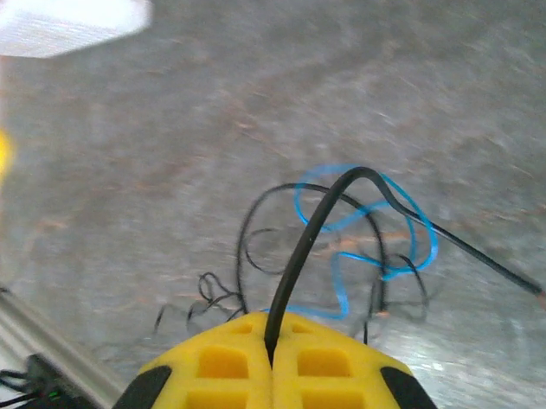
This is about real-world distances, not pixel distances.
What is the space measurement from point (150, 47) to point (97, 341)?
28.7 centimetres

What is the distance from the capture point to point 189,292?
26.1 cm

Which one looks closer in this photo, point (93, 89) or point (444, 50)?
point (444, 50)

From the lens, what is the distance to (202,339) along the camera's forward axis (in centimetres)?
7.5

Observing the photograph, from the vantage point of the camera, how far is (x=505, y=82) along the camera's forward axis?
0.473 feet

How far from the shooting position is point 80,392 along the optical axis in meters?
0.358

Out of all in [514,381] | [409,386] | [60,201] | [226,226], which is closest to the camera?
[409,386]

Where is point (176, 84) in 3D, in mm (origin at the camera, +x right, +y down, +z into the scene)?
(-77, -95, 267)

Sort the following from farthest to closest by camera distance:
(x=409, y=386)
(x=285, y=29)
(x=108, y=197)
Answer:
(x=108, y=197), (x=285, y=29), (x=409, y=386)

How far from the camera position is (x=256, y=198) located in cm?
22.3

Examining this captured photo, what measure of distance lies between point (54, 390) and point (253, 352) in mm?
423

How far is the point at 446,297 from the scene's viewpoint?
159mm

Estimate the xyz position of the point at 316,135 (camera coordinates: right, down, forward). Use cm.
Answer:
(2.5, -4.0, 19.7)

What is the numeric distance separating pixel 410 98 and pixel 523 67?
4.6cm

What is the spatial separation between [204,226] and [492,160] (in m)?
0.184

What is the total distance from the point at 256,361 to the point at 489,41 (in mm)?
164

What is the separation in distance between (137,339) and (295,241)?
7.59 inches

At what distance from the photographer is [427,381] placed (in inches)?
6.47

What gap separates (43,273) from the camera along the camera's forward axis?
413 millimetres

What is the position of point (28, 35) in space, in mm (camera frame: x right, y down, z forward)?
(-177, -123, 243)

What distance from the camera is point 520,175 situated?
0.142 metres

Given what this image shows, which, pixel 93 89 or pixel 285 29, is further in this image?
pixel 93 89

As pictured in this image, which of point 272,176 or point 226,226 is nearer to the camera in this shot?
point 272,176
